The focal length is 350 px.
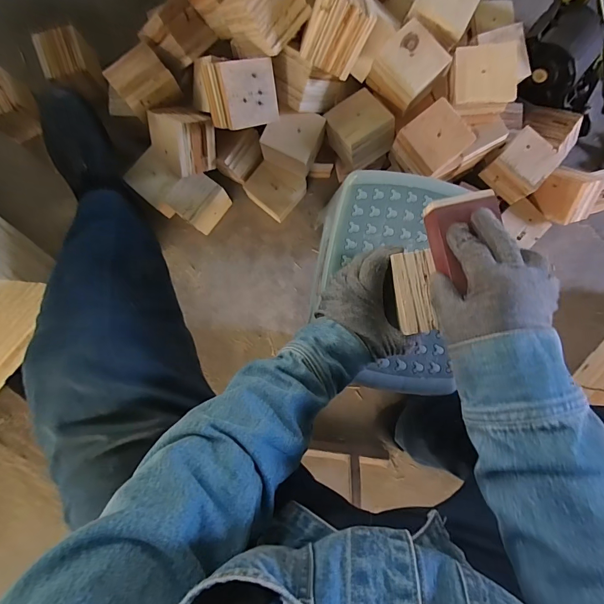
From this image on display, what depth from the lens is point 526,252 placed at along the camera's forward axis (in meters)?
0.34

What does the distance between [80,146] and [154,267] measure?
288mm

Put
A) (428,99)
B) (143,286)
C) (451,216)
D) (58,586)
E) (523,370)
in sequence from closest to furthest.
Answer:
(58,586) → (523,370) → (451,216) → (143,286) → (428,99)

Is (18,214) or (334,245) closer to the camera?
(334,245)

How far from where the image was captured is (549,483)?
266 mm

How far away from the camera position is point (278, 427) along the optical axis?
1.093 ft

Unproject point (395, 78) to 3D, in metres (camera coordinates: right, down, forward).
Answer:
(0.155, -0.369, 0.577)

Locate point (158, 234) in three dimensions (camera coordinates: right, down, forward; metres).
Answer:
(-0.325, -0.154, 0.820)

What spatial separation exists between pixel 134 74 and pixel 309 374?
2.090ft

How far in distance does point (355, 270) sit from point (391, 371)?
0.16 metres

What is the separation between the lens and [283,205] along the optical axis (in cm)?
74.5

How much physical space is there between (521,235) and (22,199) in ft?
3.70

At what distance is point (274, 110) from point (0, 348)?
2.107ft

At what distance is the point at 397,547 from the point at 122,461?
10.66 inches

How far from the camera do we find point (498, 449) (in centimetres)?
29.2

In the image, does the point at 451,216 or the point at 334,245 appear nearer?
the point at 451,216

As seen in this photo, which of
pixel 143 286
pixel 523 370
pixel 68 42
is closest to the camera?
pixel 523 370

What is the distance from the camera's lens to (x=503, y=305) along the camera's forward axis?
0.30 meters

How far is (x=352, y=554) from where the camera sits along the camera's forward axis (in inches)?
9.33

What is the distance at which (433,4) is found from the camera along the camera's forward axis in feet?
1.89

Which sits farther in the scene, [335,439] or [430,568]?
[335,439]

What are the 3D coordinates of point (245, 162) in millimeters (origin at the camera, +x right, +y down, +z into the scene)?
(-114, -285, 726)

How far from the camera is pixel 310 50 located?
0.55 meters
